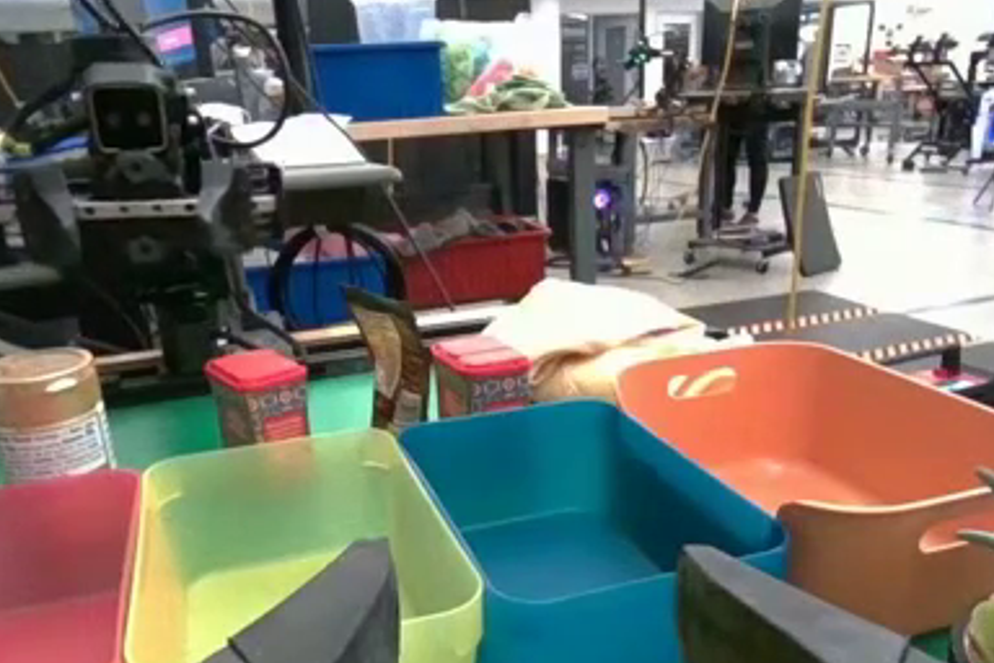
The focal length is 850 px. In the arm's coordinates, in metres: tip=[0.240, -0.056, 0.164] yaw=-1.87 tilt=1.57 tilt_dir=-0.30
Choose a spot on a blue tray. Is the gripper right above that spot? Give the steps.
Blue tray: at (581, 503)
Going straight down, the gripper lands: below the picture
Offset right in the picture ≈ 0.053 m
Offset up in the picture ≈ 0.352 m
Picture right, in the arm's axes = (cos(yaw), sin(yaw)) = (cos(-1.87), sin(-1.87)) = (-0.295, -0.956)
Picture up, in the arm's axes = (-sin(yaw), cos(yaw)) = (0.956, -0.295)
Move = offset right × picture right + offset up × picture up = 0.053 × (-0.295, -0.956) + 0.352 × (0.956, -0.295) = (0.321, -0.155) m
New position = tip + move = (0.240, -0.056) + (0.321, -0.155) = (0.561, -0.211) m
Distance to move = √(0.321² + (-0.155)²) = 0.356 m
Lined up (within 0.02 m)? 0.356 ≥ 0.02, so no
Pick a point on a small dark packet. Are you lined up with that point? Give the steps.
Small dark packet: at (384, 319)
Going straight down, the gripper lands: below the picture
Offset right in the picture ≈ -0.062 m
Offset up in the picture ≈ 0.434 m
Picture right, in the arm's axes = (cos(yaw), sin(yaw)) = (cos(-1.87), sin(-1.87)) = (-0.295, -0.956)
Picture up, in the arm's axes = (-sin(yaw), cos(yaw)) = (0.956, -0.295)
Move = offset right × picture right + offset up × picture up = -0.062 × (-0.295, -0.956) + 0.434 × (0.956, -0.295) = (0.433, -0.069) m
New position = tip + move = (0.240, -0.056) + (0.433, -0.069) = (0.673, -0.125) m
Distance to move = √(0.433² + (-0.069)²) = 0.438 m
Lined up (within 0.02 m)? 0.438 ≥ 0.02, so no
